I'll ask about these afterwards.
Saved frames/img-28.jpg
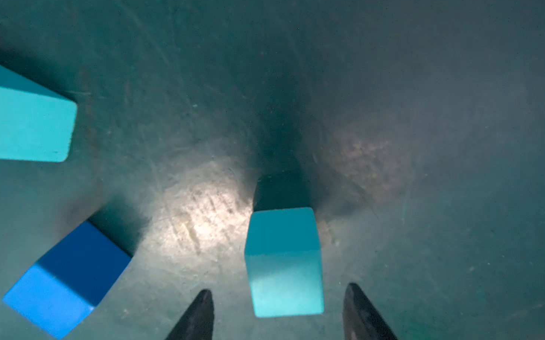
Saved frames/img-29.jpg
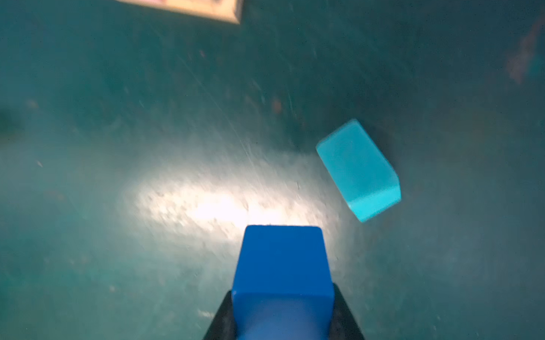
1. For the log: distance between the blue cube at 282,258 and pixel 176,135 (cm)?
11.6 centimetres
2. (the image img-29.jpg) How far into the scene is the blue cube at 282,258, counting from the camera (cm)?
8.3 centimetres
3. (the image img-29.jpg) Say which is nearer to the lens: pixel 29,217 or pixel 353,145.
pixel 353,145
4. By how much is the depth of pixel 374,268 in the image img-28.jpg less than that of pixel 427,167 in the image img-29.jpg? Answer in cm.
2.2 centimetres
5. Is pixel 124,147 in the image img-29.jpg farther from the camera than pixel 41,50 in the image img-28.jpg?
yep
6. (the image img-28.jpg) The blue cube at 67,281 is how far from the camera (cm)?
10.7 centimetres
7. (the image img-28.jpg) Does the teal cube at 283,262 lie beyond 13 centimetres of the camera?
nope
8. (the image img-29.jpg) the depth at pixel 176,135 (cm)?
16.4 centimetres
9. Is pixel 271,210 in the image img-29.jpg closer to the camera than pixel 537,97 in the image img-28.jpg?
nope
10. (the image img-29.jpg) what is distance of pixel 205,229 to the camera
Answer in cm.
18.2 centimetres
